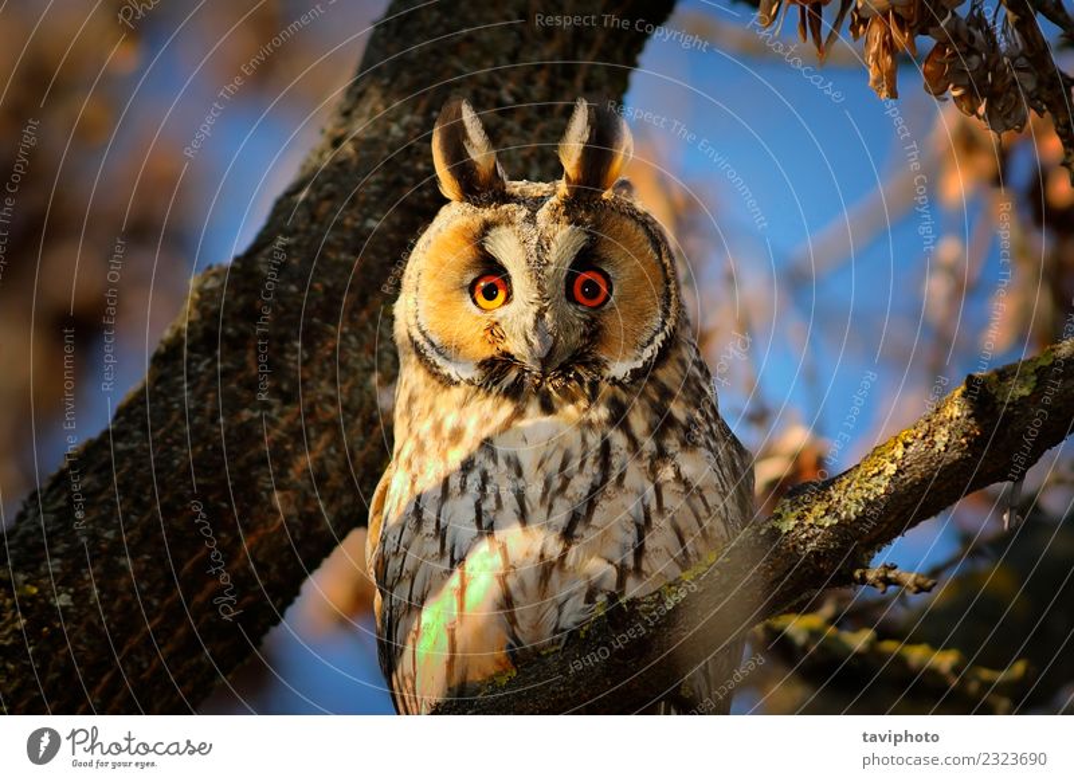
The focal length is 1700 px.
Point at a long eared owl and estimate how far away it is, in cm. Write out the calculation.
Pixel: (539, 416)
Endpoints: (506, 668), (576, 105)
Size in pixels = √((576 - 506)² + (668 - 105)²) = 567 px
True size ≈ 23.5 cm
Depth = focal length · true size / size in pixels = 1700 · 23.5 / 567 = 70.5 cm
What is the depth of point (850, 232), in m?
0.81
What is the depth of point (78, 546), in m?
0.72
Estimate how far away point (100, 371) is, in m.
0.78
